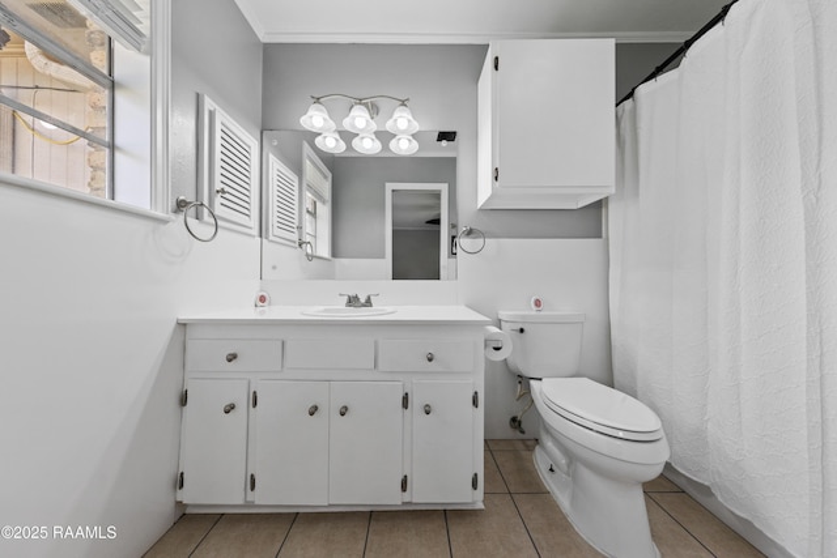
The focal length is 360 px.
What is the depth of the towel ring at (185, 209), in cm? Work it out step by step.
Opposite edges: (183, 197), (208, 242)
True size: about 20.5 cm
Apparent size = sqrt((208 - 183)^2 + (242 - 197)^2) = 51 px
Distance from the camera = focal length * true size / apparent size = 360 * 20.5 / 51 = 144.7 cm
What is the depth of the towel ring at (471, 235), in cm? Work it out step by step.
Opposite edges: (455, 240), (486, 240)
True size: about 17.7 cm
Apparent size = 486 - 455 = 31 px
Distance from the camera = focal length * true size / apparent size = 360 * 17.7 / 31 = 205.5 cm
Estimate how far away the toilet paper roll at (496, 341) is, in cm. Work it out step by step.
Opposite edges: (495, 326), (495, 361)
True size: about 15.0 cm
Apparent size = 361 - 326 = 35 px
Distance from the camera = focal length * true size / apparent size = 360 * 15.0 / 35 = 154.3 cm
